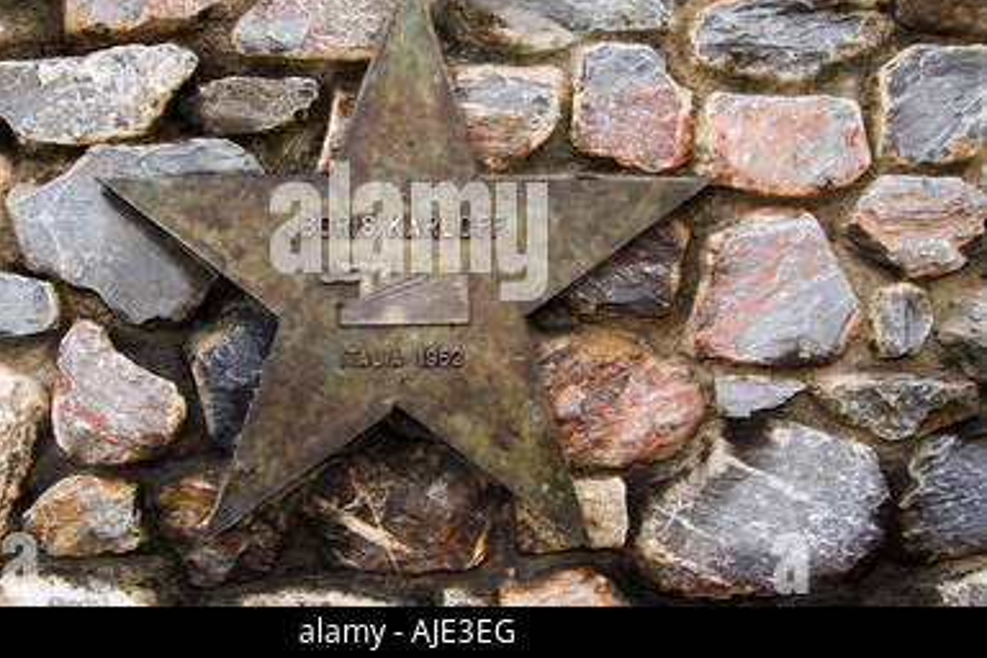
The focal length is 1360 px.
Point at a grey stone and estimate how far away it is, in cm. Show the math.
Location: (764, 515)
Edge pixels: (636, 551), (882, 479)
Span in pixels = √((882 − 636)² + (551 − 479)²) = 256 px
Physical span ≈ 21.2 cm
Distance from the camera = focal length × physical span ÷ span in pixels = 1360 × 21.2 ÷ 256 = 112.6 cm
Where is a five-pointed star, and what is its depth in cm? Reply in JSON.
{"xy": [320, 332], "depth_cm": 109.0}
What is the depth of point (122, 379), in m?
1.122
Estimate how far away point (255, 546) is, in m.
1.130
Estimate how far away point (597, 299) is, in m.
1.115
